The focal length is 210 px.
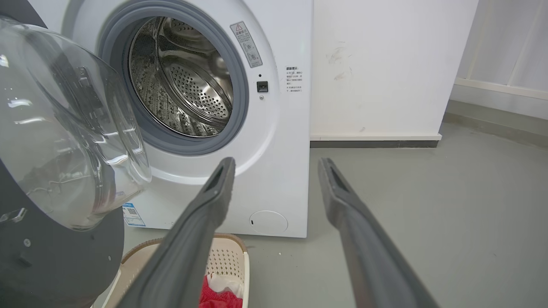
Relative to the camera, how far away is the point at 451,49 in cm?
83.2

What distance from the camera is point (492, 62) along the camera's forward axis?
107.8 centimetres

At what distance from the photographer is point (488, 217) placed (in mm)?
671

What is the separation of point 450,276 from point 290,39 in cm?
70.0

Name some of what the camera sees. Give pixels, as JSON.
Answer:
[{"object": "door", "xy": [64, 128]}]

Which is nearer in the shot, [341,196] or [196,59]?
[341,196]

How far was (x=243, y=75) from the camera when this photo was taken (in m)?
0.427

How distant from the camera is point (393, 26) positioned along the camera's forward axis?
0.815 meters

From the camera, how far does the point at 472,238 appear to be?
0.618 metres

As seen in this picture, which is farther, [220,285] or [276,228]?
[276,228]

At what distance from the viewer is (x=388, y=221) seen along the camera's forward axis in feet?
2.302

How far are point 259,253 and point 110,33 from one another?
659 millimetres

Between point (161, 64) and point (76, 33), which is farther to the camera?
point (161, 64)

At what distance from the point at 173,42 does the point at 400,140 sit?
1.104 m

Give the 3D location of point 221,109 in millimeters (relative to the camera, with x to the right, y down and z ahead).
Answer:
(-206, -176, 876)

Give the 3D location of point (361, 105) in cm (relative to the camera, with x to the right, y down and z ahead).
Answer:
(41.9, -22.3, 99.1)

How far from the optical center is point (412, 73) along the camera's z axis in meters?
0.896

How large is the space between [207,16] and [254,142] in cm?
26.7
